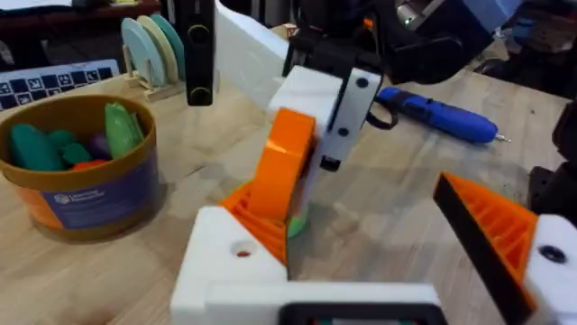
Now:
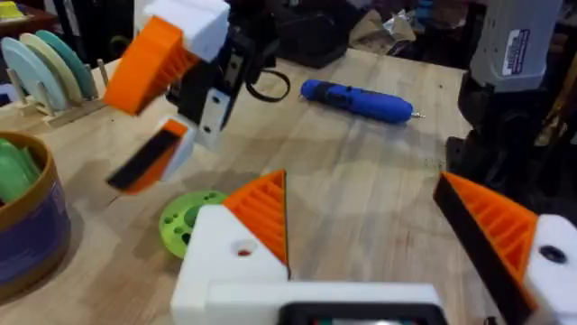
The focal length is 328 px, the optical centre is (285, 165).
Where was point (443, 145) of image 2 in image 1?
[526, 174]
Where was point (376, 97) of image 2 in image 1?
[458, 113]
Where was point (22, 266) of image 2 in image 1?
[119, 213]
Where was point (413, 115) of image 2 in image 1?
[497, 137]
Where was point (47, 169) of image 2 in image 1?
[150, 135]
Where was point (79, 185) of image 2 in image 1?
[167, 154]
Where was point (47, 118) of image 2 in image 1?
[147, 92]
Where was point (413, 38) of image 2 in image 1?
[506, 57]
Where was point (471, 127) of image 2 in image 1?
[563, 159]
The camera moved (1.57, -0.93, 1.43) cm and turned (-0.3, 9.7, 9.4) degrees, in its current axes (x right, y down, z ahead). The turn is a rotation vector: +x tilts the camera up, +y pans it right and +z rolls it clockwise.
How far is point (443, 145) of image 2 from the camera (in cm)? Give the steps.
In image 1: (526, 174)
Lens distortion: small
Without the rotation = (526, 174) rotated by (0.3, -9.7, -9.4) degrees = (448, 140)
Disparity in x = 448 - 443 = 5 px, too small to triangulate
Depth: about 54.5 cm
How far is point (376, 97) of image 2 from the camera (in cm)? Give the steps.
In image 1: (458, 113)
Lens distortion: small
Without the rotation = (458, 113) rotated by (0.3, -9.7, -9.4) degrees = (383, 93)
Disparity in x = 383 - 376 = 7 px, too small to triangulate
Depth: about 57.4 cm
